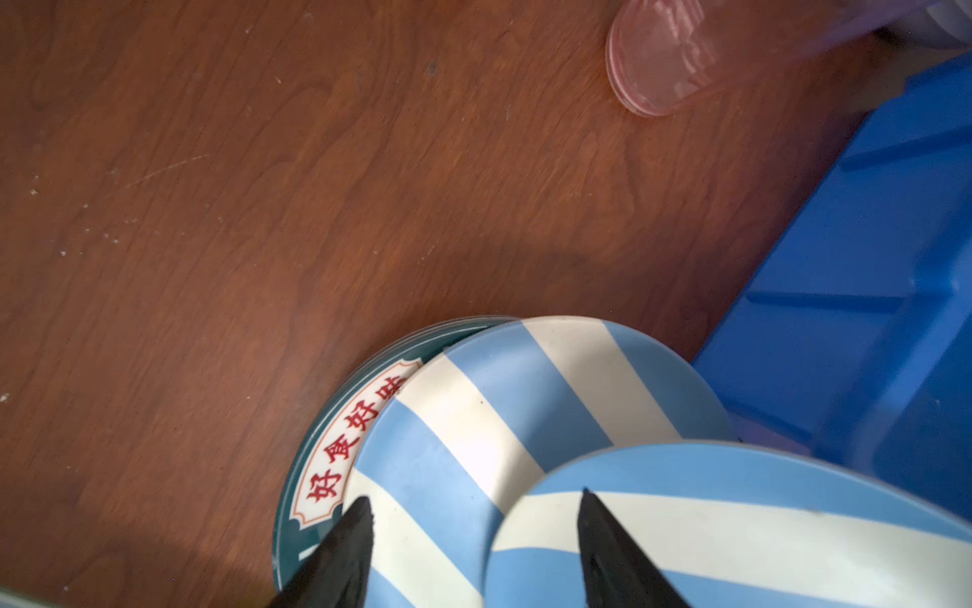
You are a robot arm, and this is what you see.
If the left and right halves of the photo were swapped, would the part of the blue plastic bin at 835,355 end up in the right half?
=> no
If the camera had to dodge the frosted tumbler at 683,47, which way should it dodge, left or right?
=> left
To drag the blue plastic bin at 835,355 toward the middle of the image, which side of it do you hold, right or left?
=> left
